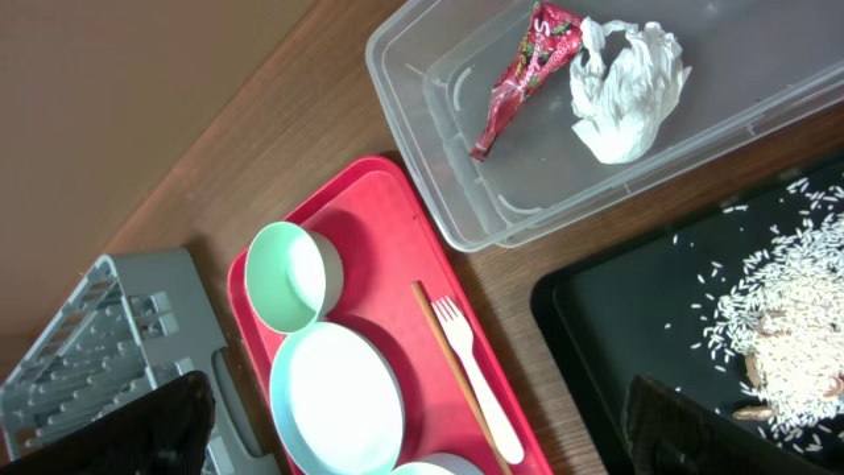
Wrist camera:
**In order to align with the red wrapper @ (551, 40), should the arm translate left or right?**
right

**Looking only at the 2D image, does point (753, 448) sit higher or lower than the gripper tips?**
lower

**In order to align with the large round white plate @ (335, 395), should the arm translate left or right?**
left

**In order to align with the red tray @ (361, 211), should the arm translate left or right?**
left

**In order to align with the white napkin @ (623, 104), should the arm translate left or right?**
right

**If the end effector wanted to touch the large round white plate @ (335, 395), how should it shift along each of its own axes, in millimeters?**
94 mm to the left, 289 mm down and 289 mm forward

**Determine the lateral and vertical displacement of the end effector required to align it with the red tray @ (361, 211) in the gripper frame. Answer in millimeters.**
62 mm to the left and 95 mm down

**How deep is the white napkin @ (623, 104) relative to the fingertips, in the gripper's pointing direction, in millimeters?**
239 mm

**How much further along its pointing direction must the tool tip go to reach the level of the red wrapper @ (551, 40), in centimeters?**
30.5 cm

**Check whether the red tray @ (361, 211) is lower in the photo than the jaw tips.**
no

